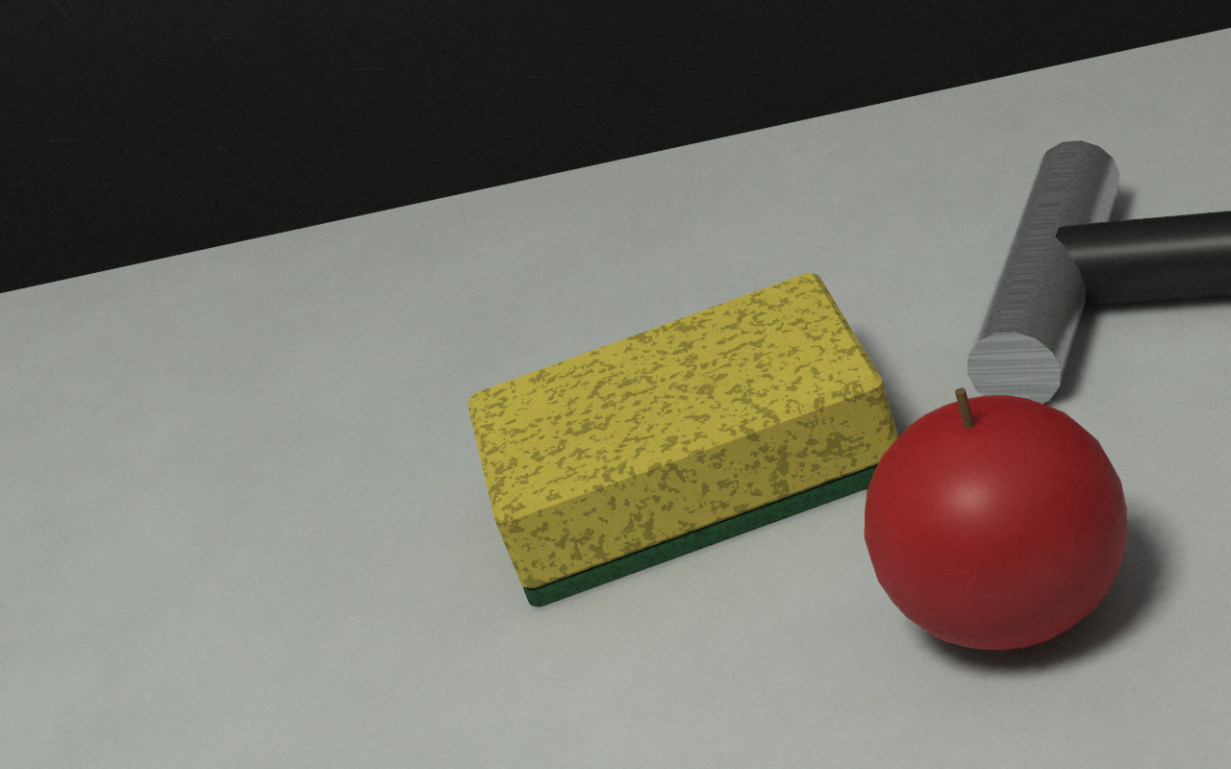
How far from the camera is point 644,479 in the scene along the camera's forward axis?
1.889ft

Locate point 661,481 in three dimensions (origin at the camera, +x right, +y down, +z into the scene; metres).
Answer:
(0.013, 0.027, 0.577)

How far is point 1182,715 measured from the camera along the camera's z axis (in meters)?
0.480

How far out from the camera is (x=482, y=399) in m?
0.631

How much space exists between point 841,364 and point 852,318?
0.087 meters

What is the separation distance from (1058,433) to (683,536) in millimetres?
131

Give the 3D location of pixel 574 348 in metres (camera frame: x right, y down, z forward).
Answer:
(-0.014, -0.012, 0.710)

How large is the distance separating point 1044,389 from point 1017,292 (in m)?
0.030

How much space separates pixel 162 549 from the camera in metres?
0.681

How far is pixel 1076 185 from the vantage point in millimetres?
649

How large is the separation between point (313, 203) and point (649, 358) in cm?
48.5

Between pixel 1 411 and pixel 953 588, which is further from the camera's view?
pixel 1 411

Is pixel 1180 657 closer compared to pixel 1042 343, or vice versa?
pixel 1180 657

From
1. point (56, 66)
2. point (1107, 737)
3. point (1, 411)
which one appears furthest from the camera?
point (56, 66)

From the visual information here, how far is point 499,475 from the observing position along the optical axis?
23.32 inches

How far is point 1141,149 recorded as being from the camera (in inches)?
27.84

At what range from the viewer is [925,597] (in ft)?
1.623
